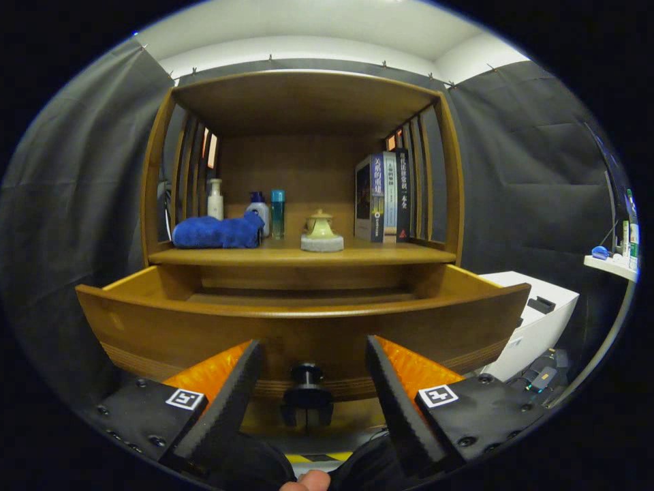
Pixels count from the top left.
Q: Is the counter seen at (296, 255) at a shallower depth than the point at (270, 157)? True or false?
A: true
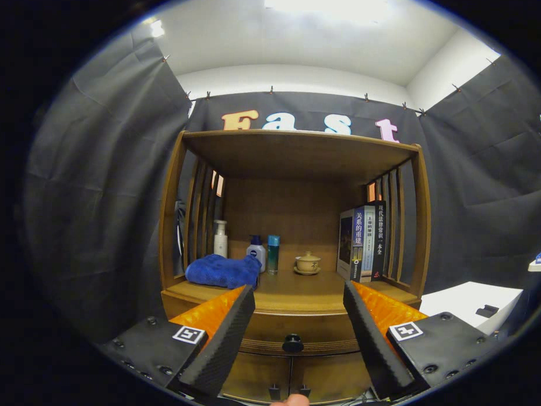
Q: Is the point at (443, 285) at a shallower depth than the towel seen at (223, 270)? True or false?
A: false
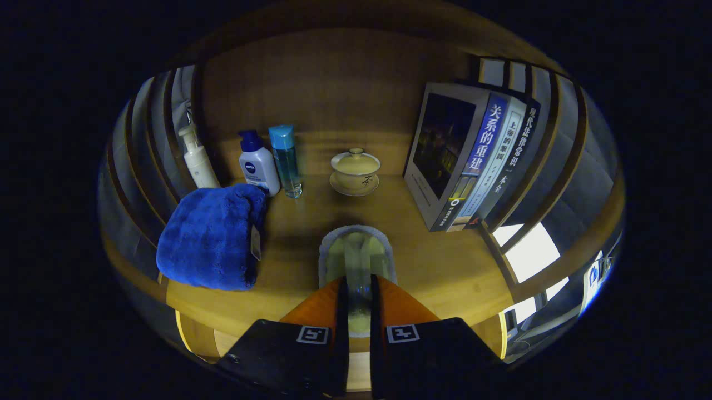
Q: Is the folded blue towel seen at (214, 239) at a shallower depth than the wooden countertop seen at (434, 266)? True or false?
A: true
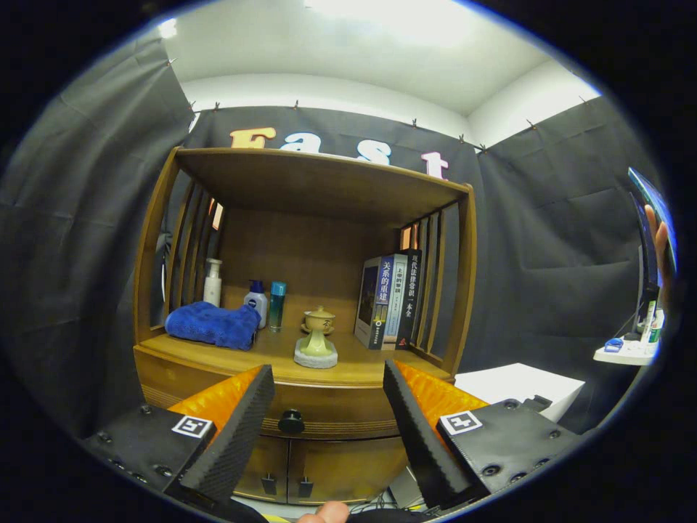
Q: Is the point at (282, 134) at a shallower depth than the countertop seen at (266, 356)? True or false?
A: false
